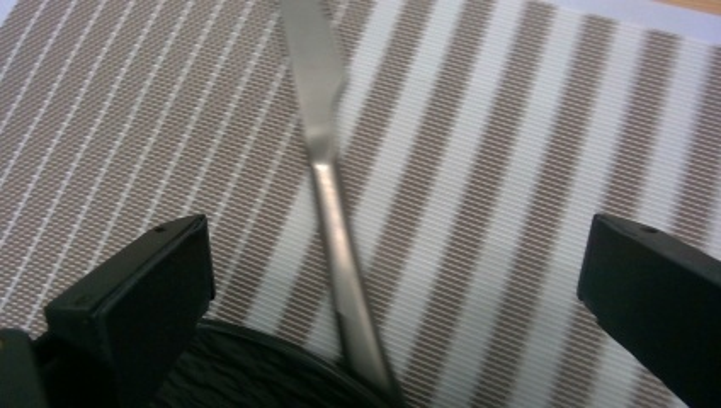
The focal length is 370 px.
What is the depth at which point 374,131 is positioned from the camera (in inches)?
5.37

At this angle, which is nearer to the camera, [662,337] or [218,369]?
[662,337]

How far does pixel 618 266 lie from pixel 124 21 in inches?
7.71

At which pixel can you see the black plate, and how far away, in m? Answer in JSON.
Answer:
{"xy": [247, 374], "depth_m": 0.105}

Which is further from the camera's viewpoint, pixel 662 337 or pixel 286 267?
pixel 286 267

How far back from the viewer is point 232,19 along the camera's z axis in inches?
5.98

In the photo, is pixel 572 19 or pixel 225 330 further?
pixel 572 19

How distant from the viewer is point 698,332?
2.43 inches

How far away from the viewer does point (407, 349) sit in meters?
0.12

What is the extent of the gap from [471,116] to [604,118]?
0.153 feet

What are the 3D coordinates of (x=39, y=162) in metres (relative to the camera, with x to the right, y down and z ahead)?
(-0.127, -0.016, 0.146)

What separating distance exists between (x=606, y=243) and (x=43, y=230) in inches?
7.26

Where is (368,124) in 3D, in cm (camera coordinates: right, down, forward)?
(0.3, -2.9, 13.7)

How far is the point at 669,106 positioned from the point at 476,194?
0.249 feet

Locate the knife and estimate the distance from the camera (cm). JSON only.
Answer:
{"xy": [329, 170], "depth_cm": 13.2}

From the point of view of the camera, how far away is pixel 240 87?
5.69 inches

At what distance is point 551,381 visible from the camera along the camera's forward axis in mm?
116

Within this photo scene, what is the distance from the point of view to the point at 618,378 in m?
0.12

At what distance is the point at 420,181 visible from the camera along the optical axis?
5.16 inches
